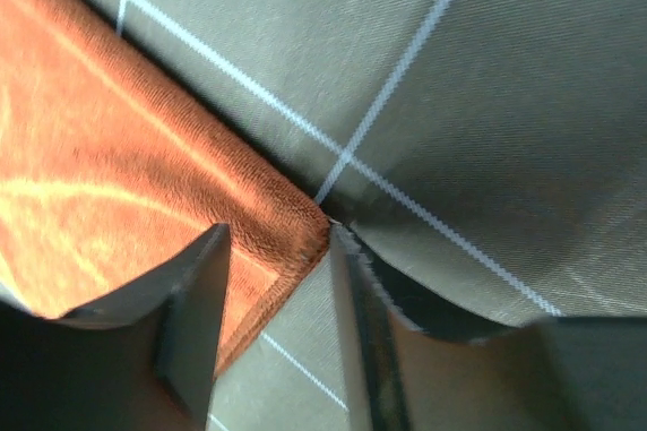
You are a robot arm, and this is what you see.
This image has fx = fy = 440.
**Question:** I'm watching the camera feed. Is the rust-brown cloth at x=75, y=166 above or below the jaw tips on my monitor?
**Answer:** above

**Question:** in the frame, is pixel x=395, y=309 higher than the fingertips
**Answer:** no

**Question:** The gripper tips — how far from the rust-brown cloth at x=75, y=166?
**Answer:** 0.143 meters

